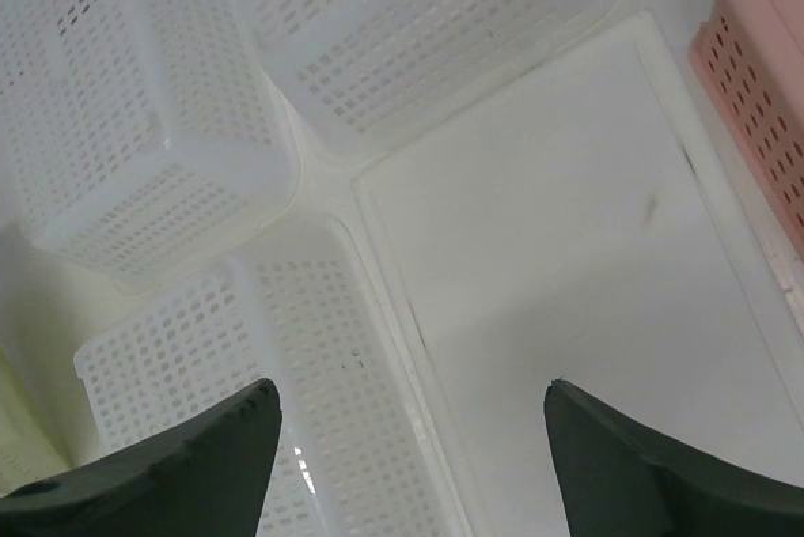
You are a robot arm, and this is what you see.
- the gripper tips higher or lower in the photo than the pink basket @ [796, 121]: lower
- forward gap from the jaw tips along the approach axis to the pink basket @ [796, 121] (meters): 0.146
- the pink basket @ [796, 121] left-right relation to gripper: right
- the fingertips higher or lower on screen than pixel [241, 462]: higher
